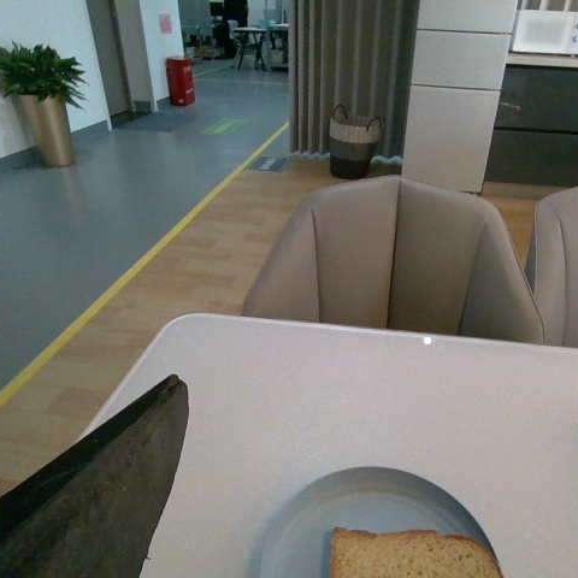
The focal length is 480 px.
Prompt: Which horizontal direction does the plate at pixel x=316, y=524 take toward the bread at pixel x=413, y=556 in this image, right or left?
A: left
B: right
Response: B

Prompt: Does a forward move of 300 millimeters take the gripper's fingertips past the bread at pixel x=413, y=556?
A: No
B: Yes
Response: B

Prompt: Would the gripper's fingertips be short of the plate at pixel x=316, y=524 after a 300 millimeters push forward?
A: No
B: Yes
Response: A

